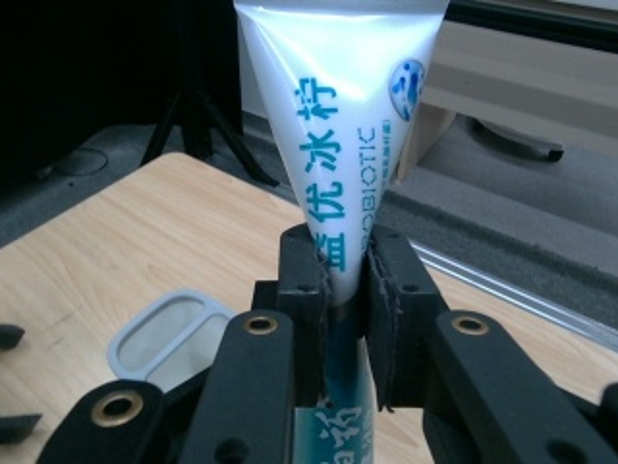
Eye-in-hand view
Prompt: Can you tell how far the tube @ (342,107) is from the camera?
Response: 7.9cm

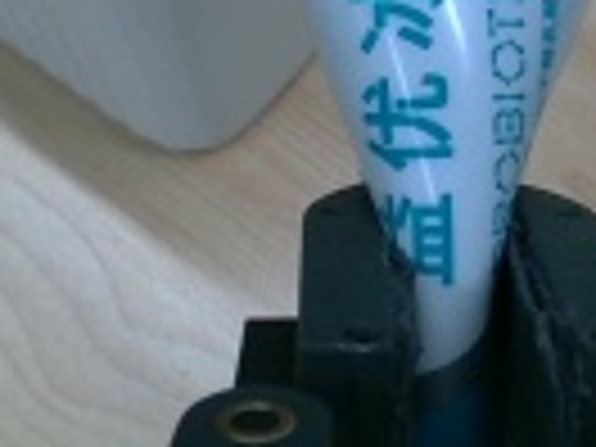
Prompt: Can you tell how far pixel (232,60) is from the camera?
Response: 24.6cm

